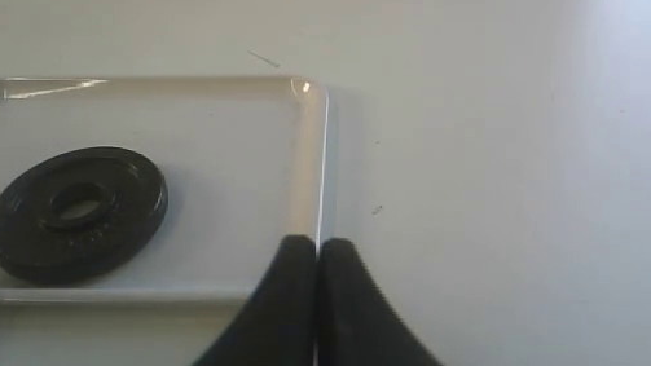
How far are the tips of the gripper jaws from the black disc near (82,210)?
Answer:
approx 28.4 centimetres
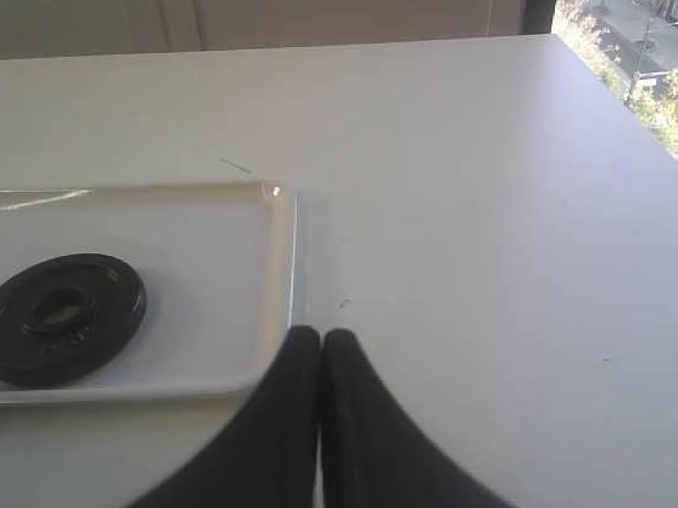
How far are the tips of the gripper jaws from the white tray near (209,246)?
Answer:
approx 30.9 centimetres
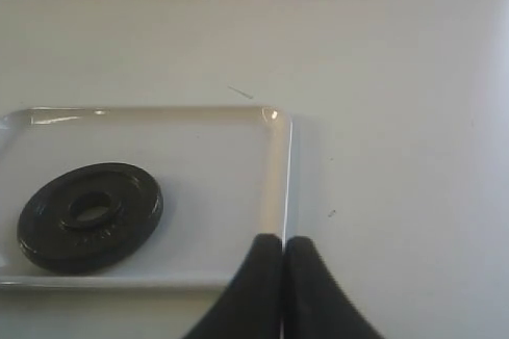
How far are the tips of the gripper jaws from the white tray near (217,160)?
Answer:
approx 30.6 centimetres
